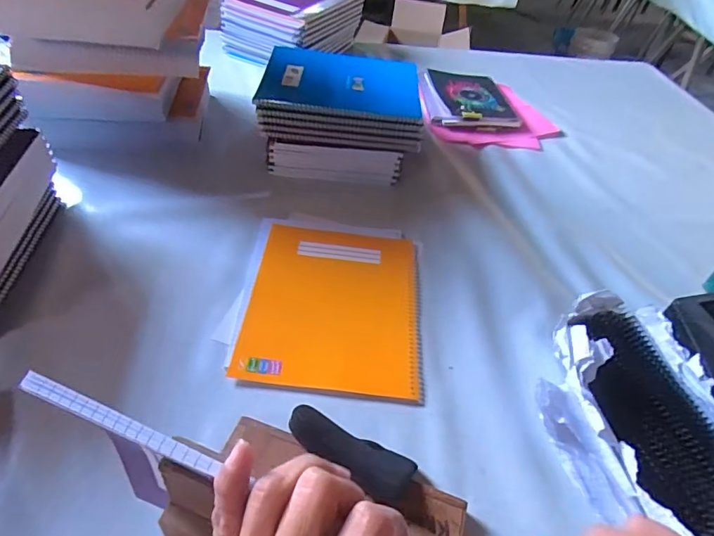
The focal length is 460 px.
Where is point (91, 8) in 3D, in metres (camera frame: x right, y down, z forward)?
(-0.346, -0.338, 0.596)

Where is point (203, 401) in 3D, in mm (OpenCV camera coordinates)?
(-152, 132, 454)

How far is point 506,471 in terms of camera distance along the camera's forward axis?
1.414 feet

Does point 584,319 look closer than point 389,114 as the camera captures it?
Yes

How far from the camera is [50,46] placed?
0.609m

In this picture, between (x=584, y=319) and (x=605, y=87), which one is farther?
(x=605, y=87)

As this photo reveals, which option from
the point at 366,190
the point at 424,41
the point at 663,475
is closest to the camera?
the point at 663,475

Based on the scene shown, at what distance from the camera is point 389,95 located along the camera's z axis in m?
0.716

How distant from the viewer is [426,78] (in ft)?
3.174

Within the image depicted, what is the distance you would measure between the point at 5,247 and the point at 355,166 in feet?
1.539

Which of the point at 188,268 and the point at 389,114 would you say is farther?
the point at 389,114

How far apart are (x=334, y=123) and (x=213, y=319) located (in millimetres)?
353

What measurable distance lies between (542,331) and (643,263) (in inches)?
8.92

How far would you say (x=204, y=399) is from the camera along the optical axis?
456 millimetres

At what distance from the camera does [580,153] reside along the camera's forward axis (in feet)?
2.815

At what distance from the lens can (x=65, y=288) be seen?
1.710 feet

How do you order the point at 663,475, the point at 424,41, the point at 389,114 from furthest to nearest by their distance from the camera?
the point at 424,41, the point at 389,114, the point at 663,475

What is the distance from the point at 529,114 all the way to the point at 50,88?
820 millimetres

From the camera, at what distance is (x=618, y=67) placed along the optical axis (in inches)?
44.49

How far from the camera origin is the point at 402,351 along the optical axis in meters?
0.510

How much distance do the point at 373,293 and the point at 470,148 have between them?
41.7cm

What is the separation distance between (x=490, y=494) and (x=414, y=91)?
1.902ft

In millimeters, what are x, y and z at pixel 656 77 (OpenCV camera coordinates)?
(703, -449, 1077)
